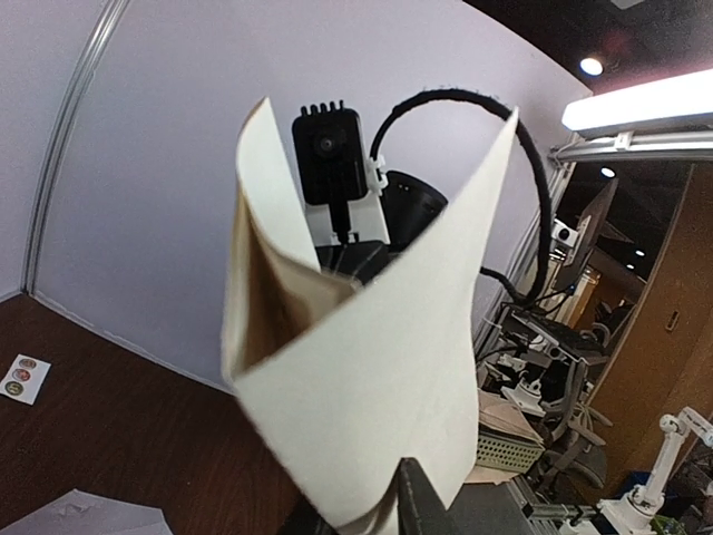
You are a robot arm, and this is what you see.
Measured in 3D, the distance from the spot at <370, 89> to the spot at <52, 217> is 0.741 meters.
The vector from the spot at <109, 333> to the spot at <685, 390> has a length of 2.882 meters.
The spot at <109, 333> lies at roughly 0.682 meters from the camera.
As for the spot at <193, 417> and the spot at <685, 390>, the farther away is the spot at <685, 390>.
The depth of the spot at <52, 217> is 0.628 meters.
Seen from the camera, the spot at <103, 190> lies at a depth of 0.633 meters.
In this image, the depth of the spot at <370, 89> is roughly 0.651 meters.
